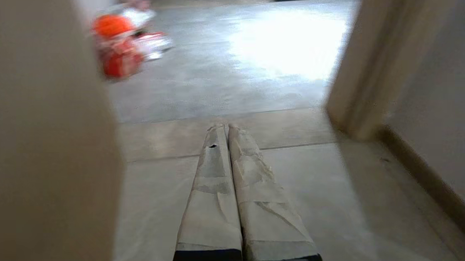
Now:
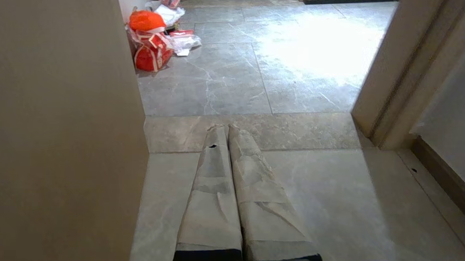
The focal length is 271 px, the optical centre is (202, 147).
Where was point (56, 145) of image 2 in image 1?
[14, 168]
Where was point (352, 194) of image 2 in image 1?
[330, 188]
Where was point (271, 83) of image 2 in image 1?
[245, 82]
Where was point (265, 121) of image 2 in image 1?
[241, 121]
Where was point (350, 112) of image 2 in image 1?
[323, 107]
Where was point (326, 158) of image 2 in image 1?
[303, 154]
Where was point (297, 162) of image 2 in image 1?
[275, 160]
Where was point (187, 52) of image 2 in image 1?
[159, 55]
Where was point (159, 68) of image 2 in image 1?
[131, 73]
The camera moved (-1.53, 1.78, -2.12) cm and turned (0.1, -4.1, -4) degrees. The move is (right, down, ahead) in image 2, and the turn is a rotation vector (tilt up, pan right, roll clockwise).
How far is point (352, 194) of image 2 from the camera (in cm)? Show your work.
Match in image 1: (330, 188)
Lens distortion: small
Corrected for the turn = (330, 188) rotated by (-0.1, 4.1, 4) degrees = (351, 200)
Disparity in y = 200 - 194 = 6 px, too small to triangulate
Depth by eye ≈ 95.5 cm
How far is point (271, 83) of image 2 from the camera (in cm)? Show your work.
Match in image 1: (245, 82)
Lens distortion: small
Corrected for the turn = (245, 82) rotated by (-0.1, 4.1, 4) degrees = (270, 85)
Disparity in y = 85 - 83 = 2 px, too small to triangulate
Depth by eye ≈ 150.2 cm
